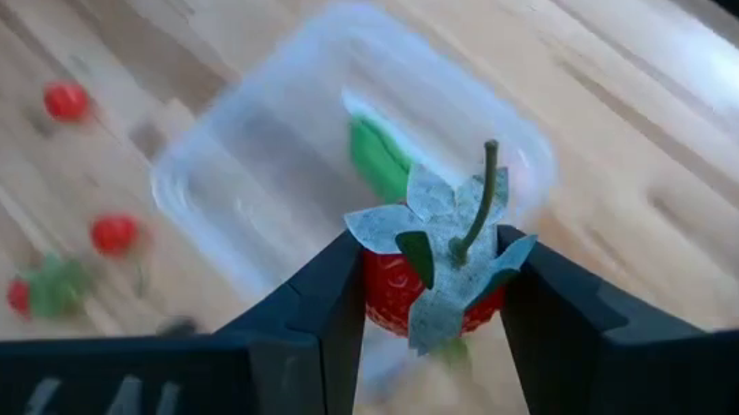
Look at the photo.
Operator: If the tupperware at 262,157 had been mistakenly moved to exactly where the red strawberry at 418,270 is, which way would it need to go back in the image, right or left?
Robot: Left
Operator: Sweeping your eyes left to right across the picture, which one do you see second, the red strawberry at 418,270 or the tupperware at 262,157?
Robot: The red strawberry
